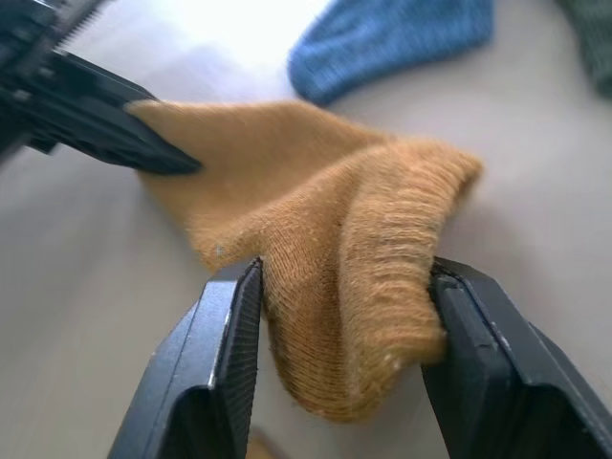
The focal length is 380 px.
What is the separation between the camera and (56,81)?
155 mm

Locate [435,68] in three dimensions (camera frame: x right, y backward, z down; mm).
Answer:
(55, -151, -66)

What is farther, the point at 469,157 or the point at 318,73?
the point at 318,73

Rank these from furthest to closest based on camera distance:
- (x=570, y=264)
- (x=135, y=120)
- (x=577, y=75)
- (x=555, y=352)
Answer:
(x=135, y=120), (x=577, y=75), (x=570, y=264), (x=555, y=352)

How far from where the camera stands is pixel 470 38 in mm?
139

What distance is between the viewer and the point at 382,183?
0.094 meters

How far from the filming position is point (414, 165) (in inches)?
3.71

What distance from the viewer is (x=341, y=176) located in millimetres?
109

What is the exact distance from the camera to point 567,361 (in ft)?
0.197

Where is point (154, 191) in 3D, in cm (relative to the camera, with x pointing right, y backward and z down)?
(-6.4, -16.4, -1.7)

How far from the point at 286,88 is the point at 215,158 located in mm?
52

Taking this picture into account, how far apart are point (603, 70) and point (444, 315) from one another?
0.111 metres

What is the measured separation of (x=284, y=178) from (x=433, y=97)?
0.065 m

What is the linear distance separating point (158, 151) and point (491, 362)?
0.143 metres

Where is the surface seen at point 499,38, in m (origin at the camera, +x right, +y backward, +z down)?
(0.080, -0.148, -0.076)

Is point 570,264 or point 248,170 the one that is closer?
point 570,264

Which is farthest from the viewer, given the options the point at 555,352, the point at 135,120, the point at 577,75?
the point at 135,120

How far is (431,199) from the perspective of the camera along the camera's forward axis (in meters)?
0.088

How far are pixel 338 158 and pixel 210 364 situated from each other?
9.1cm

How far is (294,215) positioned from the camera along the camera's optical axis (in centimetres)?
10.8

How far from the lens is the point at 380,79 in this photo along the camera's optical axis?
0.525 feet

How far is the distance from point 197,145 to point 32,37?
74 mm
